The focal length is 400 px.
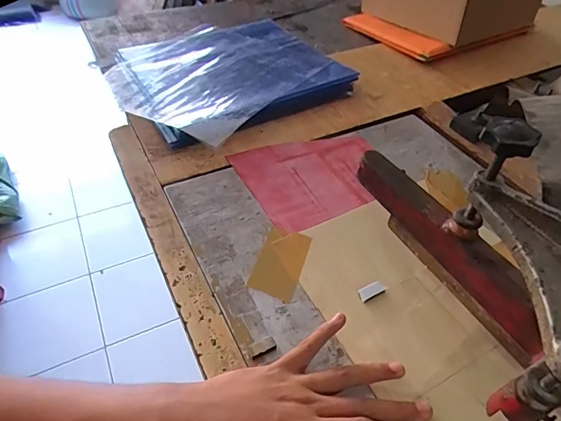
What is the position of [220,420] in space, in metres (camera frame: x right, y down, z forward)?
(-0.041, 0.144, 0.276)

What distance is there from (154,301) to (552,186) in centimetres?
122.6

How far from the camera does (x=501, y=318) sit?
0.318m

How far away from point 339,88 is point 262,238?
1.051ft

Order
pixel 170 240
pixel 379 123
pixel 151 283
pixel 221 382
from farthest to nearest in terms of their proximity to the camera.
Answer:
pixel 151 283 → pixel 379 123 → pixel 170 240 → pixel 221 382

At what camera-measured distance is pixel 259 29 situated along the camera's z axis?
2.637 feet

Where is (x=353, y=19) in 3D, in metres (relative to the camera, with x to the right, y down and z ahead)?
(0.160, -0.419, 0.887)

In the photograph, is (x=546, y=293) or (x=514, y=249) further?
(x=514, y=249)

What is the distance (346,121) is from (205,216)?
11.44 inches

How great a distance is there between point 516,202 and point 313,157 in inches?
11.66

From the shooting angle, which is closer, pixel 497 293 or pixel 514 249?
pixel 514 249

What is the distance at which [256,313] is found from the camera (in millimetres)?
379

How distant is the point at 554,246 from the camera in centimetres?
26.7

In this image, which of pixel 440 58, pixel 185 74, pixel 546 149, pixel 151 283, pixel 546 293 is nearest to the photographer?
pixel 546 293

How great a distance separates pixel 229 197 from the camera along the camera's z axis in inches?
19.03

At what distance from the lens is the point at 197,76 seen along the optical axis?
2.147 feet

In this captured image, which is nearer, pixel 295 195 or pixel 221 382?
pixel 221 382

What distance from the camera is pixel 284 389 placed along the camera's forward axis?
30.1 cm

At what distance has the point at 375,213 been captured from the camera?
475 mm

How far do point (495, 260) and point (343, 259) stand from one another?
0.482ft

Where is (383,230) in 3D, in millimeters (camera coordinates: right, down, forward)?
(115, 22, 452)

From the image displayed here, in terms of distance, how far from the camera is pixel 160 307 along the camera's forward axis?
1.324 meters

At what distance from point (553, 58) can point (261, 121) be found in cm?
60.2
